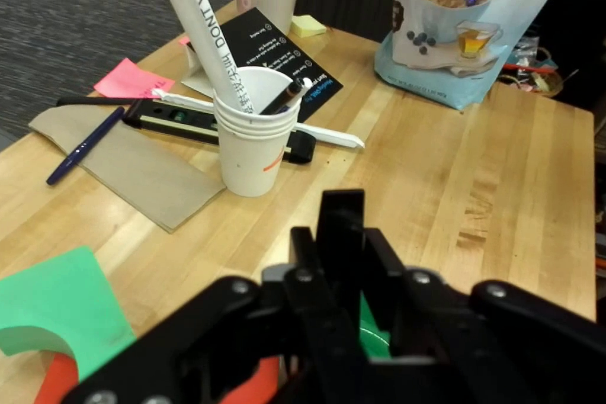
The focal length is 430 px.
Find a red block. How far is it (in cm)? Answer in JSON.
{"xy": [54, 387], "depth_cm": 28.1}
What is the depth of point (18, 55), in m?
2.626
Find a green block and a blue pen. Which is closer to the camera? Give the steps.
Green block: at (59, 298), depth ≈ 28.2 cm
Blue pen: at (86, 146), depth ≈ 48.2 cm
Compare the depths: 28.2 < 48.2
Closer: green block
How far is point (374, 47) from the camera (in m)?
0.709
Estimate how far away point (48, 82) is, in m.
2.446
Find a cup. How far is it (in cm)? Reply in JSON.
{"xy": [251, 162], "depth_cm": 41.6}
